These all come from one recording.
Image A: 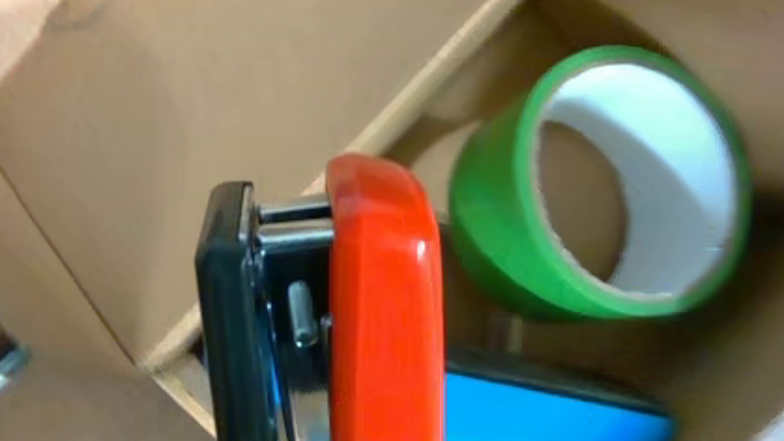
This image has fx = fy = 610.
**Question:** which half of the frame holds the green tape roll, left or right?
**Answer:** right

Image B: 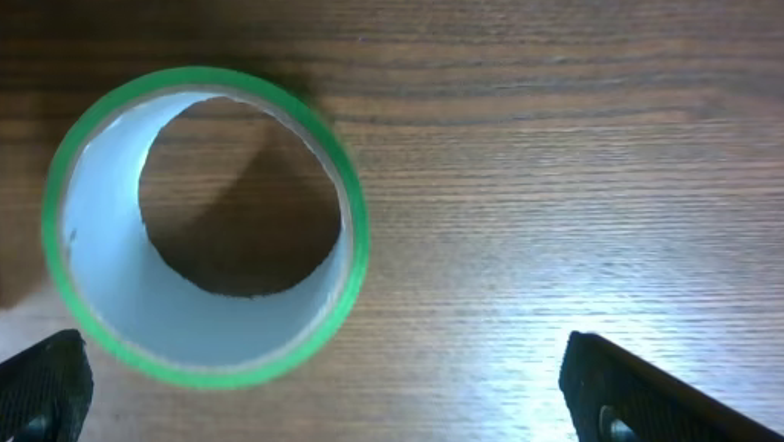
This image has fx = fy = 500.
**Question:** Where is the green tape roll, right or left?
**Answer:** left

